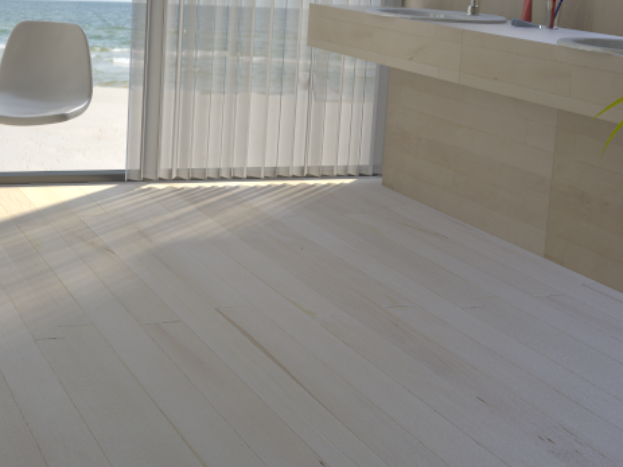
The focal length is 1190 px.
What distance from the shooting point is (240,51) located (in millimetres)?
4887

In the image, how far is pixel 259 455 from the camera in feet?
7.92

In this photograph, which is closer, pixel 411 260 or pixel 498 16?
pixel 411 260

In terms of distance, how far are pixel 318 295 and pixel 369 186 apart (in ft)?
5.53

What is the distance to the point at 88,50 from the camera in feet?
14.1

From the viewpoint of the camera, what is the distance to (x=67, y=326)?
3.10 m

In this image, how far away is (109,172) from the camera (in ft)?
16.0

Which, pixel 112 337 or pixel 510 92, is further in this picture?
pixel 510 92

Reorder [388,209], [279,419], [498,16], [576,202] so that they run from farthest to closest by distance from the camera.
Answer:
[388,209]
[498,16]
[576,202]
[279,419]

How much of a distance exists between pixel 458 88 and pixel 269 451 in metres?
2.44

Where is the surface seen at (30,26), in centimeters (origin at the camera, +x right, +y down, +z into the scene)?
(-104, -76, 433)

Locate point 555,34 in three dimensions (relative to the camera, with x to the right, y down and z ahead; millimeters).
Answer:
(781, -639, 3794)

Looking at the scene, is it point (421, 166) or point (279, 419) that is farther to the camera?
point (421, 166)

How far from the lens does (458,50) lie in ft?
12.5

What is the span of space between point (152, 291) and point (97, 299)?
0.18 m

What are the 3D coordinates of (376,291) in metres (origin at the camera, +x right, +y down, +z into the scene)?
(0.19, 0.17, 3.59)

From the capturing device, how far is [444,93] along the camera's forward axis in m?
4.66

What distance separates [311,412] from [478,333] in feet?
2.55

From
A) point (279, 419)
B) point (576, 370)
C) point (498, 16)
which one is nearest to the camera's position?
point (279, 419)

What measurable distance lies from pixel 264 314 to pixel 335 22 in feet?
5.56

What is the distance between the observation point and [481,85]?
3694 millimetres

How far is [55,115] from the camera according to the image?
399 cm

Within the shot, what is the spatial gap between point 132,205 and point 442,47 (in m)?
1.35
